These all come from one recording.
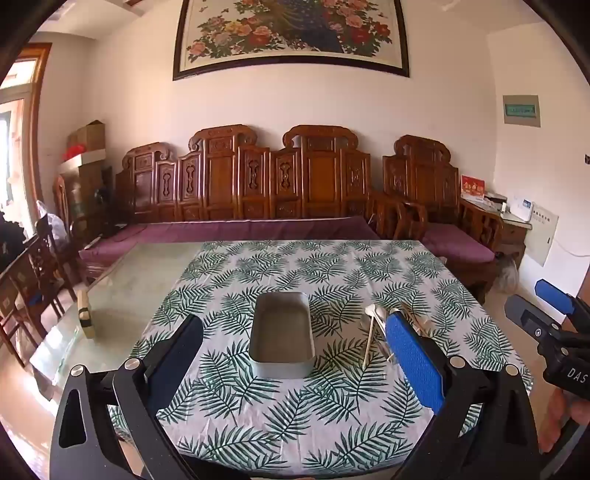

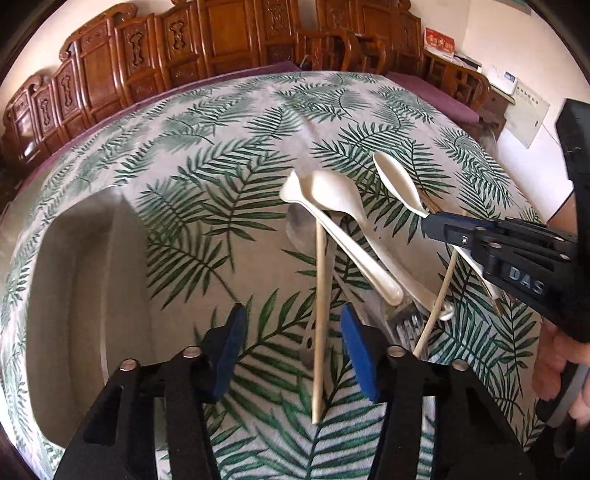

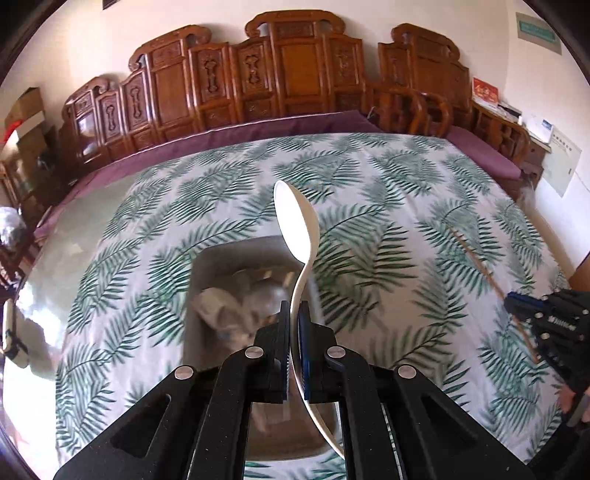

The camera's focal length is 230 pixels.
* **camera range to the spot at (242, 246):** 9.4 inches.
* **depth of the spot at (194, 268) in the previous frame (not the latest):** 6.4 inches.
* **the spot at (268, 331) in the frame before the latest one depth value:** 5.5 inches.
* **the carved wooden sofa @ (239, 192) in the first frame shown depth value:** 59.0 inches.
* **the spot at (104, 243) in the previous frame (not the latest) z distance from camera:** 6.6 inches.
